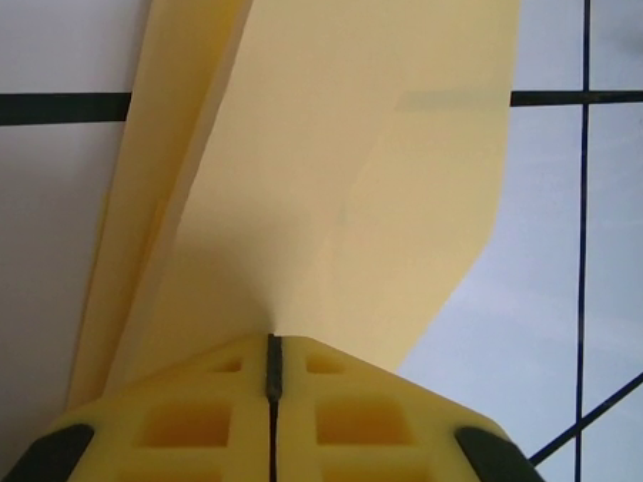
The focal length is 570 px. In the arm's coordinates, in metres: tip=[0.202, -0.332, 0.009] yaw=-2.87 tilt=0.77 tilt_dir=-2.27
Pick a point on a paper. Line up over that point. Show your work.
Paper: at (354, 127)
Going straight down, the gripper lands at: (262, 358)
Gap right in the image ~ 0.016 m
Gap up in the image ~ 0.039 m
Image right, in the arm's axes = (cos(yaw), sin(yaw)) = (cos(-2.87), sin(-2.87)) = (-0.963, -0.268)
Image up, in the arm's axes = (-sin(yaw), cos(yaw)) = (0.268, -0.963)
Move = gap right * image right + gap up * image up = 0.016 * (-0.963, -0.268) + 0.039 * (0.268, -0.963) = (-0.005, -0.042) m
Target = tip + move = (0.202, -0.332) + (-0.005, -0.042) = (0.197, -0.374) m
Length of the move = sqrt((-0.005)**2 + (-0.042)**2) = 0.042 m
Lined up before moving (within 0.02 m)? 0.042 >= 0.02, so no
